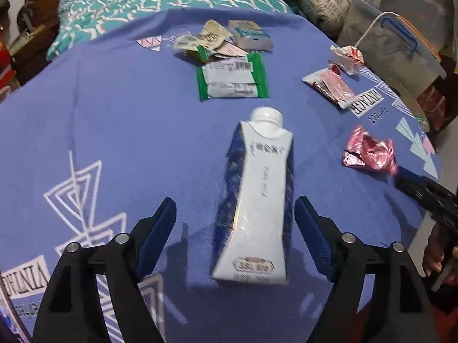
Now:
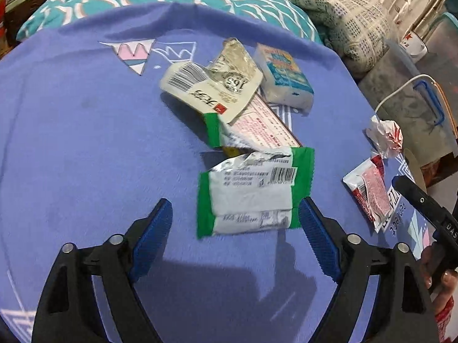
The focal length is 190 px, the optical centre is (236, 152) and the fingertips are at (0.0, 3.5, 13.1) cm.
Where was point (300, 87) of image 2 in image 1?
[258, 35]
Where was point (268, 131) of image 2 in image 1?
[235, 53]
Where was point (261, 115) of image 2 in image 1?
[231, 49]
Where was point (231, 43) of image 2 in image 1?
[209, 21]
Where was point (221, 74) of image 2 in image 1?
[204, 36]
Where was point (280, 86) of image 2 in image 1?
[244, 36]
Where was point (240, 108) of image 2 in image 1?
[216, 46]
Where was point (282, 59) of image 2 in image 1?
[245, 24]
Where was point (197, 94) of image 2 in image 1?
[192, 45]
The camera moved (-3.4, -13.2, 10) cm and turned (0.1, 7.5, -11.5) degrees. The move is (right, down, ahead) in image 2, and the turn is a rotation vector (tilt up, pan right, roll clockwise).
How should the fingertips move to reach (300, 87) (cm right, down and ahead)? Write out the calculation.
In image 1: (258, 35)
Lens distortion: too large to triangulate
Depth ≈ 21.3 cm
Right of the camera ≈ 7.8 cm
Down from the camera ≈ -7.9 cm
From the fingertips = (right, down, depth) - fingertips = (7.8, -7.9, 21.3) - (0.0, 3.5, 13.1) = (7.8, -11.4, 8.2) cm
Between the fingers? no
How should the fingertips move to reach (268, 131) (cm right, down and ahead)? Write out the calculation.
In image 1: (235, 53)
Lens distortion: too large to triangulate
Depth ≈ 15.9 cm
Right of the camera = (x - centre x) * depth / focal length = (268 - 236) * 15.9 / 190 = 2.7 cm
Down from the camera = (y - centre y) * depth / focal length = (131 - 152) * 15.9 / 190 = -1.8 cm
From the fingertips = (right, down, depth) - fingertips = (2.7, -1.8, 15.9) - (0.0, 3.5, 13.1) = (2.7, -5.3, 2.8) cm
Between the fingers? no
